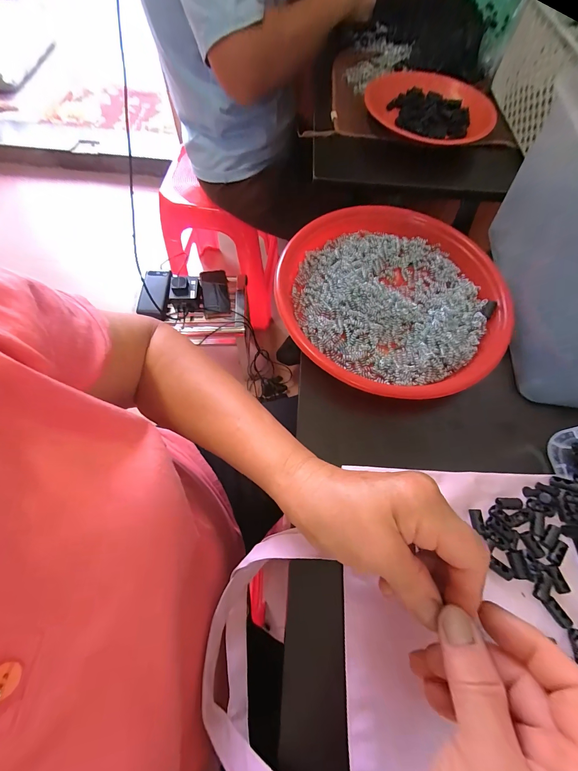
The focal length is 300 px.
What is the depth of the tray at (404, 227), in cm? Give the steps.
Endpoints: (275, 302), (513, 303)
True size: about 25.4 cm
Size in the image = sqrt((513 - 275)^2 + (303 - 302)^2) = 238 px
Depth = focal length * true size / size in the image = 300 * 25.4 / 238 = 32.0 cm
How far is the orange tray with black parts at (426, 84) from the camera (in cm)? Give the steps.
Endpoints: (364, 92), (496, 124)
True size: about 21.3 cm
Size in the image = sqrt((496 - 364)^2 + (124 - 92)^2) = 136 px
Depth = focal length * true size / size in the image = 300 * 21.3 / 136 = 47.0 cm
